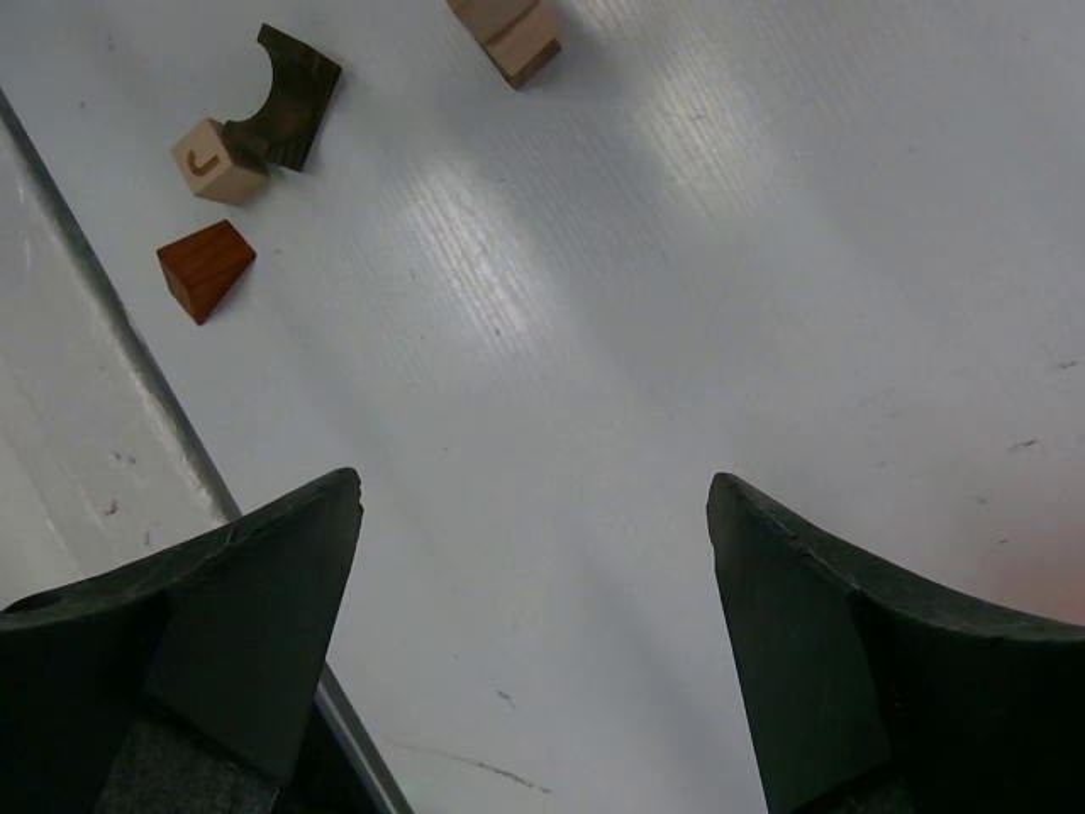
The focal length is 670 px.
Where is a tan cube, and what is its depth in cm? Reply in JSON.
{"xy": [221, 173], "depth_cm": 34.0}
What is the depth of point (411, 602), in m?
0.37
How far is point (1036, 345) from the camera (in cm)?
27.6
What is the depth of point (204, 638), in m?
0.09
